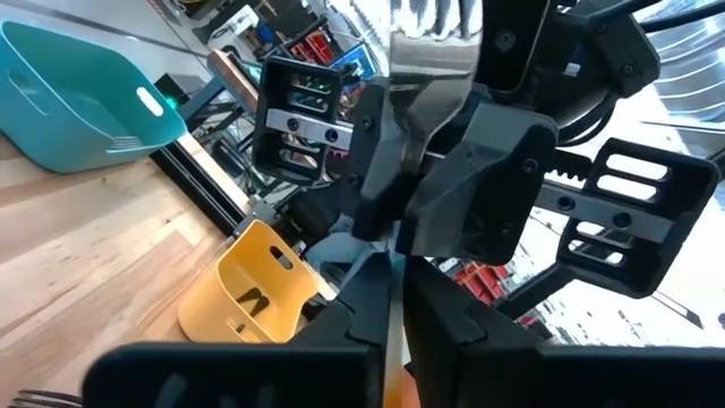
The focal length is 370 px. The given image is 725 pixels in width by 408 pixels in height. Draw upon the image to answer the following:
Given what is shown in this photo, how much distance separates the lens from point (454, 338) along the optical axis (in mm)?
61

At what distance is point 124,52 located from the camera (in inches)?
113.60

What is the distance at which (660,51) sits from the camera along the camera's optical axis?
204.4 centimetres

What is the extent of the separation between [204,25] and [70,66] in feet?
17.09

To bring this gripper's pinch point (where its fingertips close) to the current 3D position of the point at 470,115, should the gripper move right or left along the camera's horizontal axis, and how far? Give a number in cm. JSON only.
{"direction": "right", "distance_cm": 3.1}

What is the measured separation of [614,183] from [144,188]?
0.54 metres

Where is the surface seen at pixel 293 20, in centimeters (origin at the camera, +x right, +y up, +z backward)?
(-85.0, 222.9, -436.9)

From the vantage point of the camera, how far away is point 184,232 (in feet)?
1.68

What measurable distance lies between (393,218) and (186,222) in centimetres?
51.0

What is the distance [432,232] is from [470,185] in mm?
26

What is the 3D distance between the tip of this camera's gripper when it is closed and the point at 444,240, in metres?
0.02

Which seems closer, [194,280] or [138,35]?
[194,280]

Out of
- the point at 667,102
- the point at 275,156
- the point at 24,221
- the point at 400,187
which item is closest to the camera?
the point at 400,187

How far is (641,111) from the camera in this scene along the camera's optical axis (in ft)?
7.99

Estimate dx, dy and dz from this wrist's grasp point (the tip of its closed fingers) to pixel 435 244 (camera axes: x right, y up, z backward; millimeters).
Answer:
(12, 8, -3)

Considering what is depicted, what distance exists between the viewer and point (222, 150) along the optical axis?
255.7 centimetres

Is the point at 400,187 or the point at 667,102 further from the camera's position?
the point at 667,102

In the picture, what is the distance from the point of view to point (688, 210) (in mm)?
132

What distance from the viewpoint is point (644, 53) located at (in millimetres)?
157

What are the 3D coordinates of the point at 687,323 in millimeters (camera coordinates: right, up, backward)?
(2798, -1010, -3152)

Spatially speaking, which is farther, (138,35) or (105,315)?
(138,35)

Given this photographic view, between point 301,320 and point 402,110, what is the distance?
0.60 meters

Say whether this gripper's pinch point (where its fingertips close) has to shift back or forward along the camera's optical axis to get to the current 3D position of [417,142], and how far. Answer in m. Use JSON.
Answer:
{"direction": "back", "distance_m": 0.018}

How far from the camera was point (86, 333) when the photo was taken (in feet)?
1.00

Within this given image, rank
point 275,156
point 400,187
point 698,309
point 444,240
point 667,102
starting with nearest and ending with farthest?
point 400,187
point 444,240
point 275,156
point 667,102
point 698,309

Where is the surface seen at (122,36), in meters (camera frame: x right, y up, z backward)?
(-2.034, 1.432, -3.050)

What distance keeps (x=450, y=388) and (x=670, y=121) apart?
2989 millimetres
